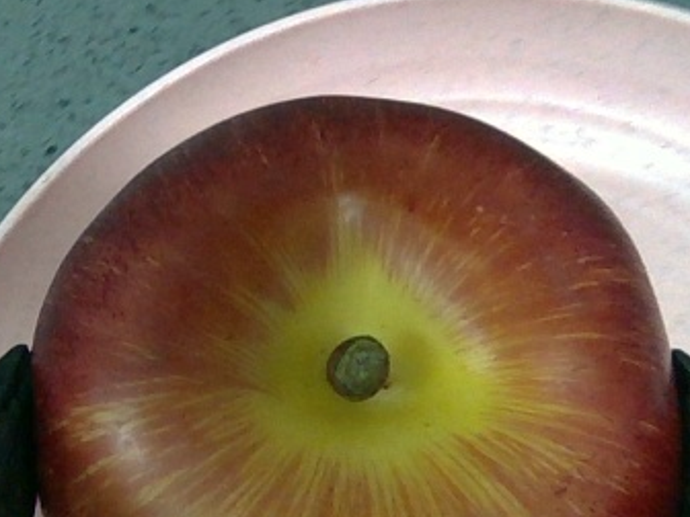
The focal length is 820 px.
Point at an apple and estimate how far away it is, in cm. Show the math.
Pixel: (358, 415)
Endpoints: (37, 404), (676, 404)
Size in pixels = 676 − 37 = 639 px
Physical size ≈ 6.6 cm
Distance = focal length × physical size ÷ size in pixels = 820 × 6.6 ÷ 639 = 8.5 cm
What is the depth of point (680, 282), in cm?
16.6
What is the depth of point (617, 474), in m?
0.08
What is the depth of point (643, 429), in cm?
7.8
